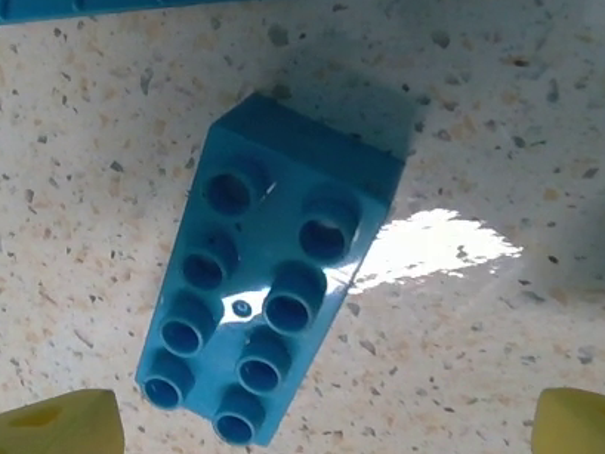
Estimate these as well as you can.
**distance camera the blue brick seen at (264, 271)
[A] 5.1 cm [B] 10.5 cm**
B

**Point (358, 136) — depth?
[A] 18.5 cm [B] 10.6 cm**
B

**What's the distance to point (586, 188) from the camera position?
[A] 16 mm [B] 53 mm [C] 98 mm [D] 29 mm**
C

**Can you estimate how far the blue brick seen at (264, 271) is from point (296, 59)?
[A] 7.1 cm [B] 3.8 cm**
B

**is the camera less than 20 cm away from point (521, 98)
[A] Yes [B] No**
A

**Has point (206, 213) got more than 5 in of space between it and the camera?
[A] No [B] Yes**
A

